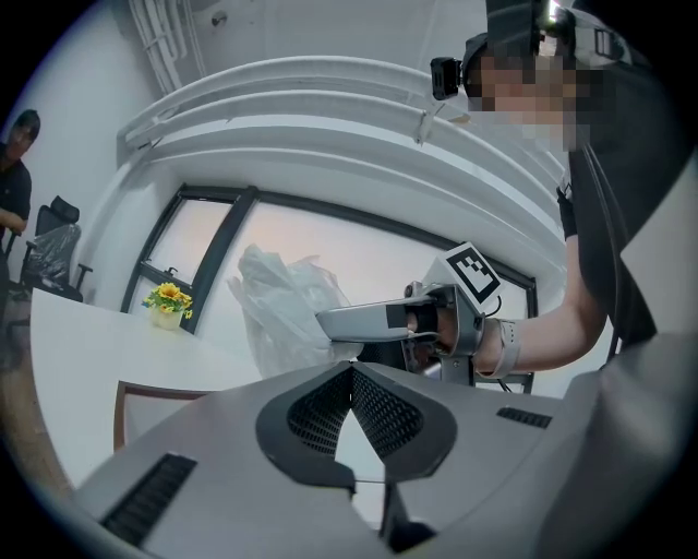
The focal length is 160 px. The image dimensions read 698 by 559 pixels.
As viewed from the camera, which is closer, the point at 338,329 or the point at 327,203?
the point at 338,329

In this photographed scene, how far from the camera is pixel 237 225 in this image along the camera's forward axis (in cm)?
102.3

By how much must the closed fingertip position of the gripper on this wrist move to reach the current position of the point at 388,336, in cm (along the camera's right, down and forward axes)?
(2.7, -0.2, 3.3)

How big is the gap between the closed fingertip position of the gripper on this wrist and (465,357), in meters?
0.122

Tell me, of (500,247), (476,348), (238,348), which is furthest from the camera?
(500,247)

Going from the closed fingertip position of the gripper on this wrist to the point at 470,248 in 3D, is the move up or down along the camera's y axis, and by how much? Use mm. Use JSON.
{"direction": "up", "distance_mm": 94}

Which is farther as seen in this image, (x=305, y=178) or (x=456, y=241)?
(x=456, y=241)

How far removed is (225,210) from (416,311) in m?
1.491

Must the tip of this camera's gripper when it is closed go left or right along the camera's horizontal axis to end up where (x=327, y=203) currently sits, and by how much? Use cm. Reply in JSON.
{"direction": "left", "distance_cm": 16.7}

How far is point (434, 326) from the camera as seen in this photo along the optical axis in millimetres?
158

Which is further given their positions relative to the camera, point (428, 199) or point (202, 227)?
point (202, 227)

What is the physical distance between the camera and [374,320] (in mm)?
148

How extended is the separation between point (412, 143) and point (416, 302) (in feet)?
3.425

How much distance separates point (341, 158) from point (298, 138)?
33.9 cm

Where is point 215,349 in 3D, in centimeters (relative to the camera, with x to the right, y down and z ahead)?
(-84.4, 43.6, 81.8)

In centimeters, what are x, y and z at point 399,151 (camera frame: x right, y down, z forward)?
(29.5, -77.2, 81.5)

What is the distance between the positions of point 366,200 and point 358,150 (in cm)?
32.6

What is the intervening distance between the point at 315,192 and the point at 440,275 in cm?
109.2

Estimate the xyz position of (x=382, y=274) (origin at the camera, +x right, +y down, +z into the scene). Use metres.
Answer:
(0.201, -0.037, 1.022)

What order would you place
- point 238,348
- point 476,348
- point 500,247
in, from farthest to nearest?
point 500,247 > point 238,348 > point 476,348

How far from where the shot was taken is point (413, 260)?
3.502ft

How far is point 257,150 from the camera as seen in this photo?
0.874 m

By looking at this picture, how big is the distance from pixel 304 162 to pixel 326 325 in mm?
1044

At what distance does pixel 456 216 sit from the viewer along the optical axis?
0.896 metres

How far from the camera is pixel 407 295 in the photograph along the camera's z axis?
232 mm

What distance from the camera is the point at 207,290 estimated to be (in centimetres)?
89.4

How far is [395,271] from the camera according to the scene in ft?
3.396
